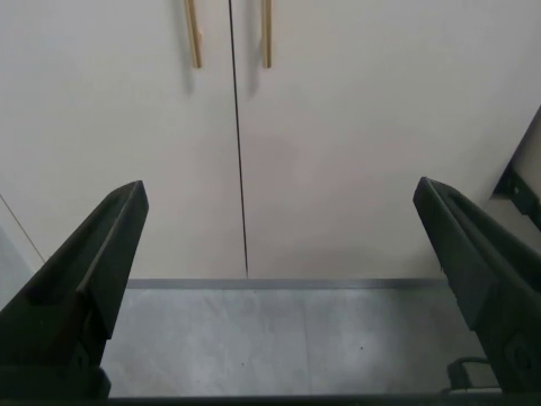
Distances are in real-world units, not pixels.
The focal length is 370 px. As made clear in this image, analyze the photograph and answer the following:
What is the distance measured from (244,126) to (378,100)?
0.17 metres

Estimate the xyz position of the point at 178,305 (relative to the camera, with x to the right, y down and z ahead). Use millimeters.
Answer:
(-197, 217, 772)

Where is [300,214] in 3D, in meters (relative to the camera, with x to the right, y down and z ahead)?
(0.048, 0.019, 0.610)

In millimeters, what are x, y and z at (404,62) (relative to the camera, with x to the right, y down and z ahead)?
(157, -166, 441)

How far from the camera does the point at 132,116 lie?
47.4 cm

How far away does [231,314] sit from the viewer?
76.3 centimetres

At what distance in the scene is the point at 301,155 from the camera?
527 mm

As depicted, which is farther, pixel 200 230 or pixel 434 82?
pixel 200 230

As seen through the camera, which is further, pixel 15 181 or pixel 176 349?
pixel 176 349

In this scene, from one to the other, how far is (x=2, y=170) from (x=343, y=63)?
1.641ft

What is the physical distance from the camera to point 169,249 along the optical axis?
2.167ft

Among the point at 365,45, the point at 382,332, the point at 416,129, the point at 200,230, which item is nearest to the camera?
the point at 365,45

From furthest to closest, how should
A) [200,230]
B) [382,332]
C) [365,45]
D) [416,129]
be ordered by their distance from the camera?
[382,332], [200,230], [416,129], [365,45]

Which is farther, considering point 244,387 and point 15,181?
point 244,387

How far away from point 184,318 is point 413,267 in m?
0.47

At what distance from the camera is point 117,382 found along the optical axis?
66.9 centimetres

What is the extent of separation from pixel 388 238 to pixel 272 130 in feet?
1.01

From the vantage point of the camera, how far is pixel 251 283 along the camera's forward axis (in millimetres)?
796

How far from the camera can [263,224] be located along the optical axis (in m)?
0.62

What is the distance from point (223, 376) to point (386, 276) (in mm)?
371

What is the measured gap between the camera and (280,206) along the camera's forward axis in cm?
59.6

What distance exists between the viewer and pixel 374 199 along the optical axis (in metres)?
0.59

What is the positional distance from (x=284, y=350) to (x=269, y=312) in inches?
3.20
